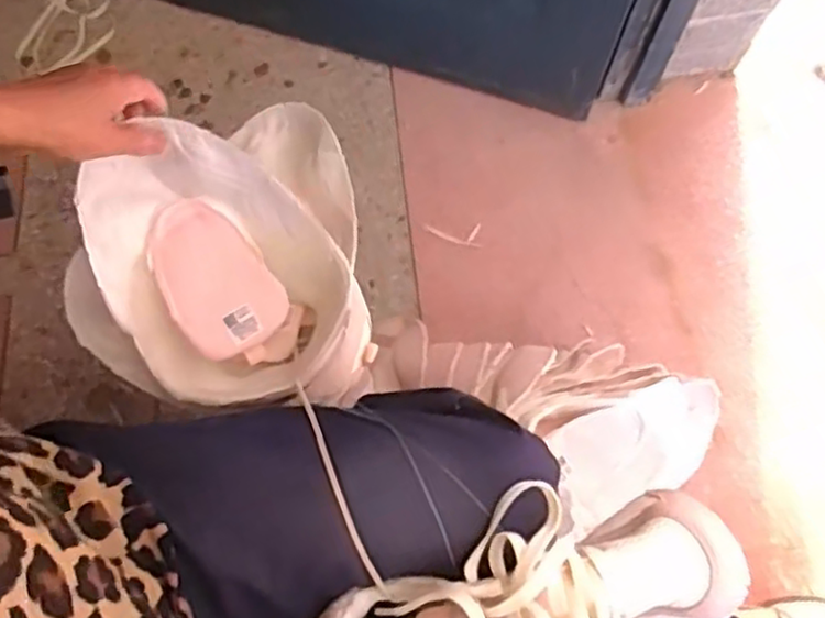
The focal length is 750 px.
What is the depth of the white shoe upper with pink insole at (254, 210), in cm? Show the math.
Edge pixels: (63, 299), (365, 299)
Actual size: about 23.6 cm
Size in the image = 365 - 63 = 302 px
Depth = focal length * actual size / size in the image = 750 * 23.6 / 302 = 58.6 cm
